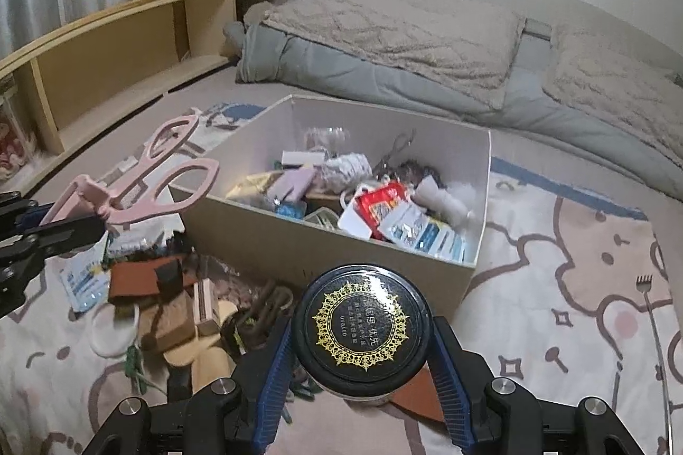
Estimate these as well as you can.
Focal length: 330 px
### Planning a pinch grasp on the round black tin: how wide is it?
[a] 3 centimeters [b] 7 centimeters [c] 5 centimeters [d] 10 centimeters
[c]

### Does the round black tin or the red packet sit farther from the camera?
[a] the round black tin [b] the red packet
[b]

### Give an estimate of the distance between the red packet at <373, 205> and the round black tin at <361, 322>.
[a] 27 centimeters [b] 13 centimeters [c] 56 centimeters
[a]

